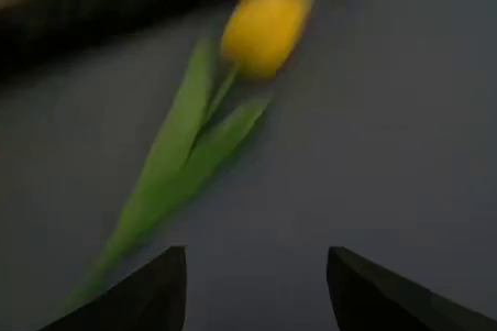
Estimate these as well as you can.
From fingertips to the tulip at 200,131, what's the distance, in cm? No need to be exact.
My estimate: 9 cm.
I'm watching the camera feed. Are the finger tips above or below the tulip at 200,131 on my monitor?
The finger tips appear below the tulip at 200,131 in the picture.
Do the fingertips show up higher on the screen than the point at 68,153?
No.
